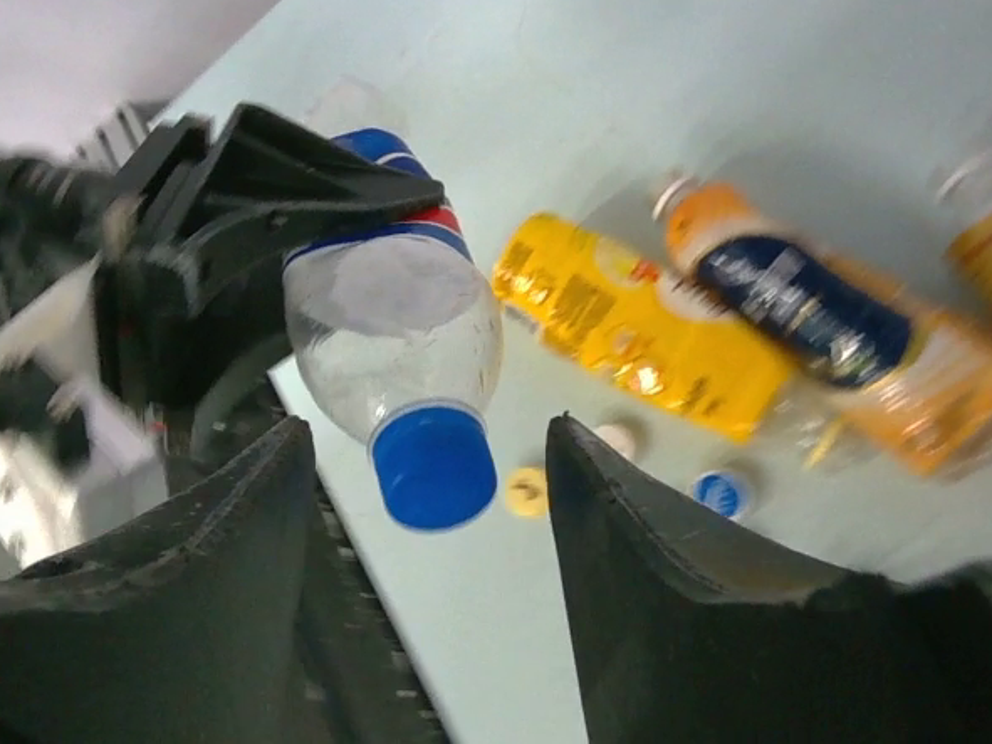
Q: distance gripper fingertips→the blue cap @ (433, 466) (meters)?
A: Approx. 0.034 m
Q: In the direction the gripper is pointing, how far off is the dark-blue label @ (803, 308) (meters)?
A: Approx. 0.157 m
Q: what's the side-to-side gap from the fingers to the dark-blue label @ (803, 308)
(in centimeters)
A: Right: 18.5 cm
